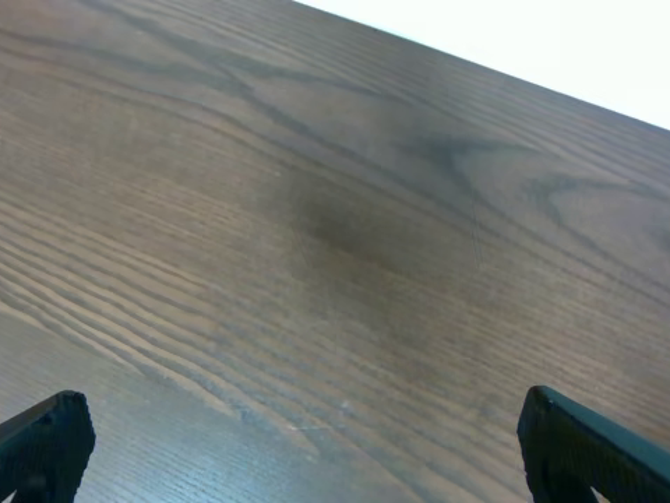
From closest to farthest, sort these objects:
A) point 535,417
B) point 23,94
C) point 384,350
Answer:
point 535,417
point 384,350
point 23,94

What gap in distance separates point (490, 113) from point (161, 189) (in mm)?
280

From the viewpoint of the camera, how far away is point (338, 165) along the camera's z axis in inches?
14.46

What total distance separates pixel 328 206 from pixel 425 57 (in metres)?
0.165

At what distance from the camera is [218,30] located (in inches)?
15.55

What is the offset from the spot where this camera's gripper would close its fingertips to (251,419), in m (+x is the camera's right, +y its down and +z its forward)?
(-0.048, 0.081, 0.211)

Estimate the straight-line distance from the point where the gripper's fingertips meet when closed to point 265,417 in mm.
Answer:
230

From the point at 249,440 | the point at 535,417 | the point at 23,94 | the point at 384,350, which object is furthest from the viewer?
the point at 23,94

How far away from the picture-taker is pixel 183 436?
0.298 m

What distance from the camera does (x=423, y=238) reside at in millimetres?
356

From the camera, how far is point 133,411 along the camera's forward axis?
299mm

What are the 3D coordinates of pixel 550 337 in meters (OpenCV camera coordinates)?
(0.156, 0.063, 0.343)

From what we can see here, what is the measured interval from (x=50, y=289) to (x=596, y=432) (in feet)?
1.144

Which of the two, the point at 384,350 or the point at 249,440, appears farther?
the point at 384,350

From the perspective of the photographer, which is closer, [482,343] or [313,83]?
[482,343]

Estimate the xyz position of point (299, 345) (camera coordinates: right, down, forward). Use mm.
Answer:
(-26, 67, 323)

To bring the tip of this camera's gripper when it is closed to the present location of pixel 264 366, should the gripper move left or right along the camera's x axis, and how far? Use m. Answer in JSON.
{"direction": "left", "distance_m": 0.041}

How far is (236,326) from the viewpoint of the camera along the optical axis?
0.323 m

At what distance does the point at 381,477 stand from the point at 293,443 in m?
0.062

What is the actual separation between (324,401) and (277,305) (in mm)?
75

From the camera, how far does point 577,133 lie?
396 mm

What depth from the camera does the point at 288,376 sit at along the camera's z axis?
0.316 meters

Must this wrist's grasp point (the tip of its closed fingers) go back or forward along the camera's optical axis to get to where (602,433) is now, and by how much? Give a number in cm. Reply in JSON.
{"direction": "back", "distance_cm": 2.1}

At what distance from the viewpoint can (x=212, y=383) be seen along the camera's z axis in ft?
1.017

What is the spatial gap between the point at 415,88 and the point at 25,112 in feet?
1.081

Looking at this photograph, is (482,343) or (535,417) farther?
(482,343)

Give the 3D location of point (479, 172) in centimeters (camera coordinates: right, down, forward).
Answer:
(11.5, -6.4, 37.7)
